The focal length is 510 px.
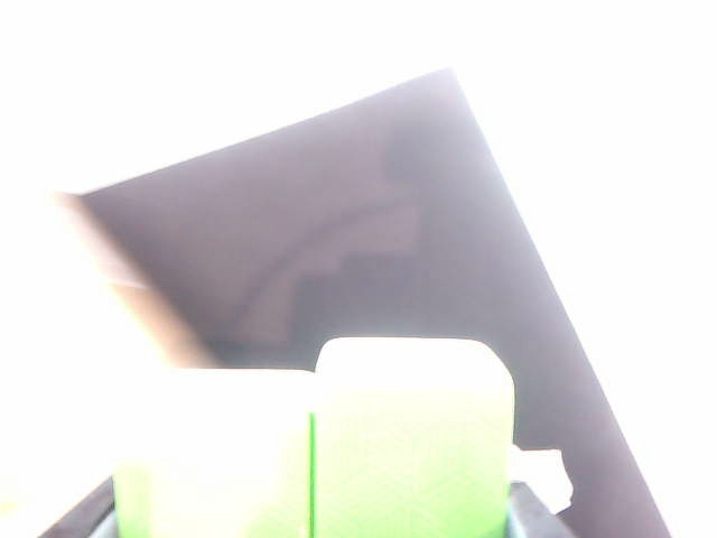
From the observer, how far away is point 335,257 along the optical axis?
242 millimetres

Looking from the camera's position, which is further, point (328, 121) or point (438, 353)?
point (328, 121)

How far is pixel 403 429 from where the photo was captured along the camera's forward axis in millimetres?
76

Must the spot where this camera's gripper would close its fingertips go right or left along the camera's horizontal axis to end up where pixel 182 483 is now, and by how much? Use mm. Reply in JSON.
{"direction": "left", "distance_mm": 18}

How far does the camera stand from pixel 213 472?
2.97 inches

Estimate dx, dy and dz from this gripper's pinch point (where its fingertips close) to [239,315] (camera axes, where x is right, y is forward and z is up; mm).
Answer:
(-51, 143, 17)

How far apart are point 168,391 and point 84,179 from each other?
20.6 cm

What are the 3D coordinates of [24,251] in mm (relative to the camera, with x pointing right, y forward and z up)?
(-160, 237, 9)

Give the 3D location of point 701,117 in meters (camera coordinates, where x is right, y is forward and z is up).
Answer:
(0.167, 0.255, 0.076)

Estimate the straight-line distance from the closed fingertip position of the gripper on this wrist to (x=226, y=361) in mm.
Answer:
151

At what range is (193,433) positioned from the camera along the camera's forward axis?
0.075 m

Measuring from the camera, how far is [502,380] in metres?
0.077

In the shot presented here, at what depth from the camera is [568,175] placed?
0.819 ft

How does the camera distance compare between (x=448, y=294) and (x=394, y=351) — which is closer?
(x=394, y=351)

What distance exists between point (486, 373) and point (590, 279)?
188 millimetres

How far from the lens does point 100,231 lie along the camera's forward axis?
24.0cm

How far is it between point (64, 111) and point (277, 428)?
240 mm

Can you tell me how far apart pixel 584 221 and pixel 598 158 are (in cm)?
3.3

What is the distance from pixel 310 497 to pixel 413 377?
0.024m

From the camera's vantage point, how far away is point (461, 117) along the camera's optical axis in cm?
25.1

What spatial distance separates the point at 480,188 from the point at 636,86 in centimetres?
9.6

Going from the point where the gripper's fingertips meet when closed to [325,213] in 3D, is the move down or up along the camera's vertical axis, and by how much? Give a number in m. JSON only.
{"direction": "up", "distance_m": 0.065}

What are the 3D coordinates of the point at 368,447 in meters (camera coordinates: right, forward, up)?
(0.000, 0.076, -0.027)

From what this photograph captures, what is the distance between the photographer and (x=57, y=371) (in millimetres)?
231

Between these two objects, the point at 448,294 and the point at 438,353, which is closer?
the point at 438,353
